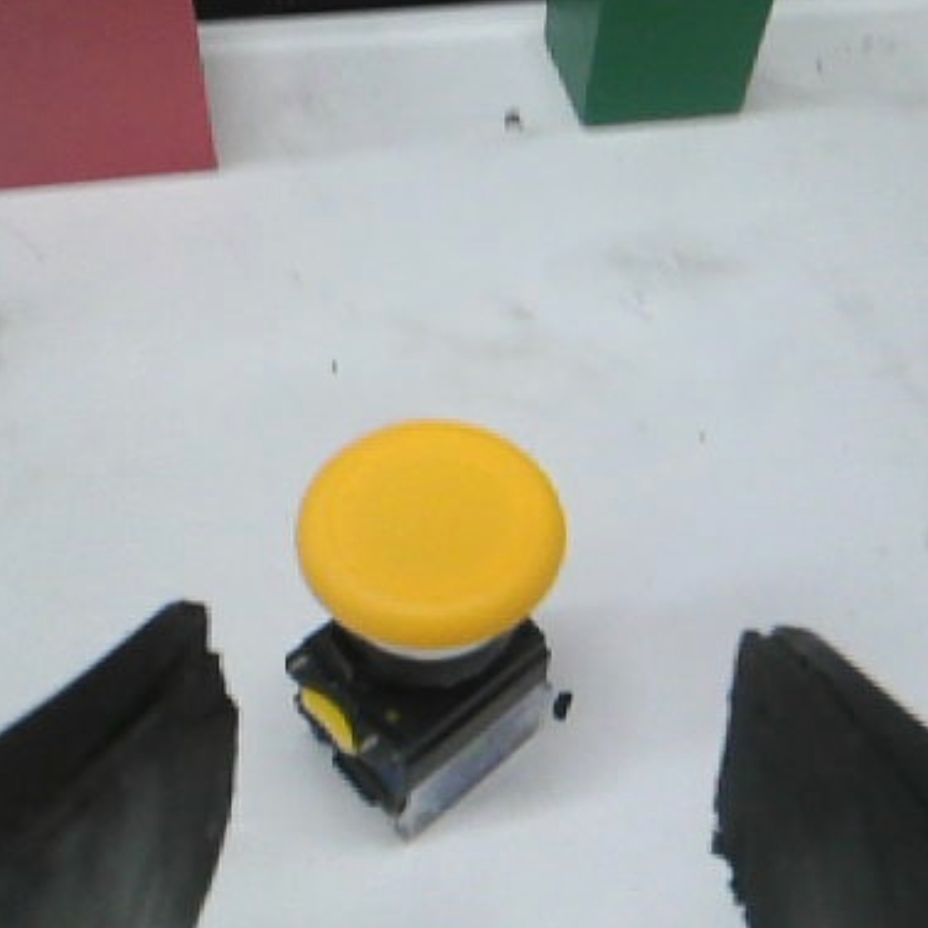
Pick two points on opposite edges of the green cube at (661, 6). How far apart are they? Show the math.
Real size ≈ 6.6 cm
Edges: (547, 6), (769, 6)
Size in pixels = 769 - 547 = 222 px
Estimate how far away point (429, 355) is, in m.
0.287
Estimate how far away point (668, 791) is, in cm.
22.4
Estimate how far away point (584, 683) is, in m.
0.236
